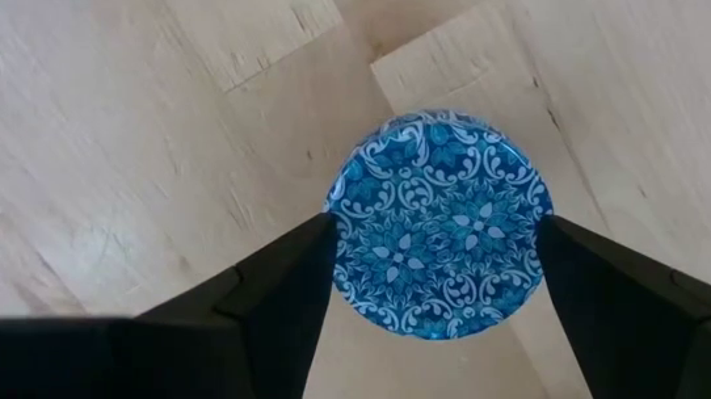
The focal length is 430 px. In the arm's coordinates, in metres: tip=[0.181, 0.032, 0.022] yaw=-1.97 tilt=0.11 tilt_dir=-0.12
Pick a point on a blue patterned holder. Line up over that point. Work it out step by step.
Blue patterned holder: at (440, 227)
Where the gripper would land: (444, 233)
Offset right in the picture ≈ -0.001 m
Offset up in the picture ≈ 0.002 m
Picture right, in the arm's axes = (cos(yaw), sin(yaw)) = (cos(-1.97), sin(-1.97)) = (-0.389, -0.921)
Picture up, in the arm's axes = (-sin(yaw), cos(yaw)) = (0.921, -0.389)
Move = offset right * picture right + offset up * picture up = -0.001 * (-0.389, -0.921) + 0.002 * (0.921, -0.389) = (0.002, 0.000) m
Goal = tip + move = (0.181, 0.032) + (0.002, 0.000) = (0.183, 0.032) m
Distance to move = sqrt(0.002^2 + 0.000^2) = 0.002 m
Already lined up (within 0.02 m)? 0.002 < 0.02, so yes
